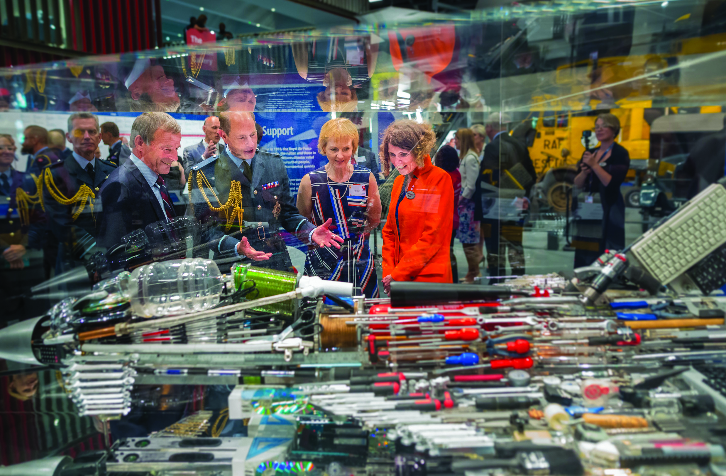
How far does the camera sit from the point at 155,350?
131 centimetres

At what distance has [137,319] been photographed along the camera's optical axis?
137cm

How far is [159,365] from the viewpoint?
1287 millimetres

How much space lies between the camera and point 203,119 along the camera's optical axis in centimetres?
204

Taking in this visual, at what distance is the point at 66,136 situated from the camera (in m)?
2.07

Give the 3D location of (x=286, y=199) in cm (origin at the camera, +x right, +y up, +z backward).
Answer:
(-39, 19, -214)

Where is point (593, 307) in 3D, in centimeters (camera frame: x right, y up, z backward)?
(80, -24, -147)

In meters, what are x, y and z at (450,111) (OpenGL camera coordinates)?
(0.45, 0.65, -2.16)

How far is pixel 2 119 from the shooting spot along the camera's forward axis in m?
2.06

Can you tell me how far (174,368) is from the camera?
50.2 inches

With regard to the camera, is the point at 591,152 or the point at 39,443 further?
the point at 591,152

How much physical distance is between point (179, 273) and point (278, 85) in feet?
3.32

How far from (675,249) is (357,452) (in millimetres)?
1235

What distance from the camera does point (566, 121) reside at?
95.0 inches

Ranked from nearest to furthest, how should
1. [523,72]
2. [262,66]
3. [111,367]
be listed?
[111,367]
[262,66]
[523,72]

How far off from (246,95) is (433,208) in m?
1.07

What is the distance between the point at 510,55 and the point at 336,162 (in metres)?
1.18

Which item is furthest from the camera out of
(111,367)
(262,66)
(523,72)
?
(523,72)

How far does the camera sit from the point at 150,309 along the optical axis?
4.61 ft

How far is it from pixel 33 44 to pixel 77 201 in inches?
81.9

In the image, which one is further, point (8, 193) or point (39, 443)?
point (8, 193)

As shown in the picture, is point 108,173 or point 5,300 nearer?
point 108,173

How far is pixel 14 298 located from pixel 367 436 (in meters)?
2.44
